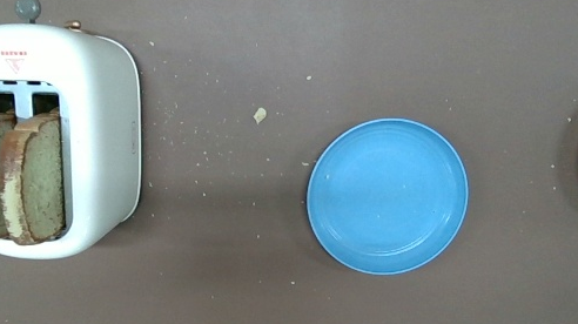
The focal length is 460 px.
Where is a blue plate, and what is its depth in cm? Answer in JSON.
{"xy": [387, 188], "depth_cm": 57.5}
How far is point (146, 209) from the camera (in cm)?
59.1
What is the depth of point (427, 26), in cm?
54.2
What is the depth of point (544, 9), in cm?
53.5
